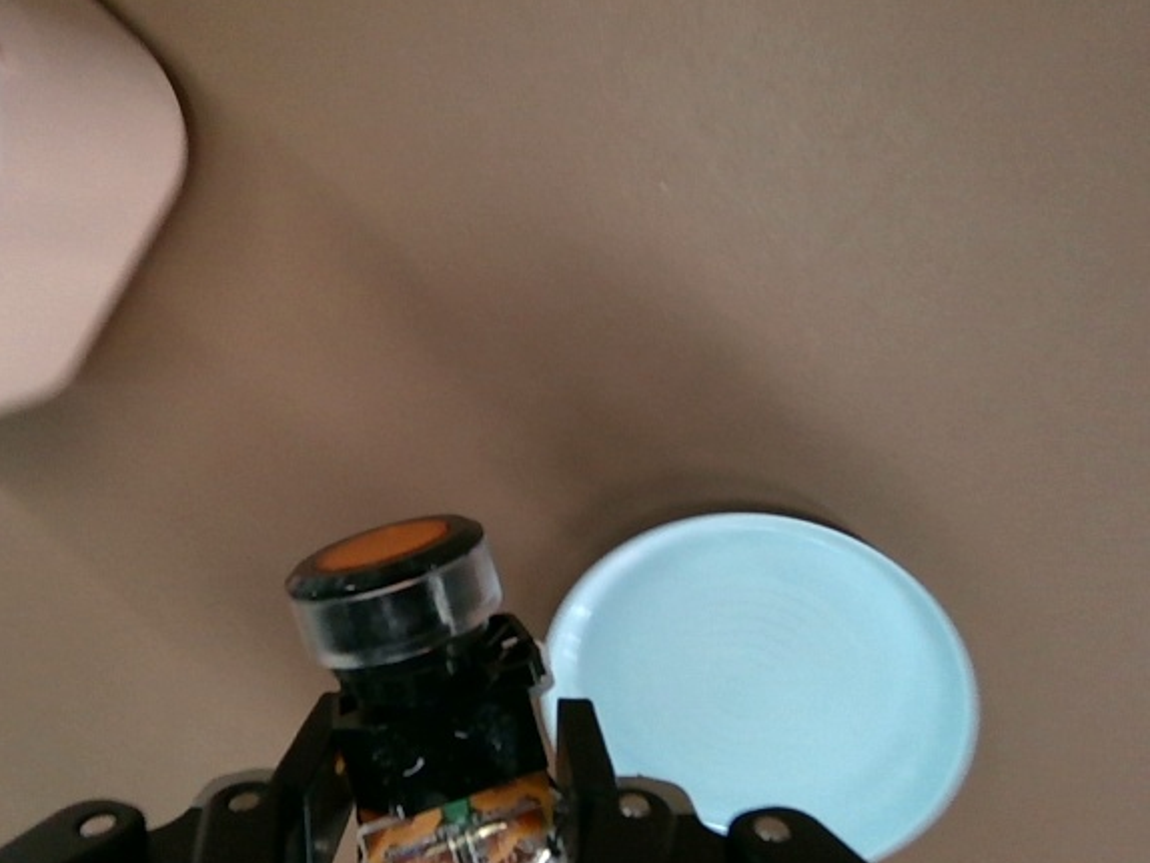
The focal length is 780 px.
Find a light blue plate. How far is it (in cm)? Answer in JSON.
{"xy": [760, 661], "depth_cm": 35.0}
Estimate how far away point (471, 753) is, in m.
0.129
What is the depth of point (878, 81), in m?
0.286
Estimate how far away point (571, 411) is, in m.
0.347
